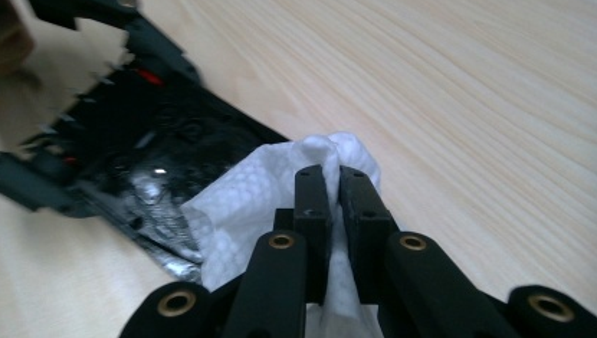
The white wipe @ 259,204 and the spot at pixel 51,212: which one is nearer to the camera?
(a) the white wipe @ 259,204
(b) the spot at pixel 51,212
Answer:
(a) the white wipe @ 259,204
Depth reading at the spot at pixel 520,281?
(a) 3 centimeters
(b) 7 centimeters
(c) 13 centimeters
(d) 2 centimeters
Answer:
(c) 13 centimeters
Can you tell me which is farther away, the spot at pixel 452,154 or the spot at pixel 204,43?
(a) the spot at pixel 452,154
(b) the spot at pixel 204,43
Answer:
(b) the spot at pixel 204,43
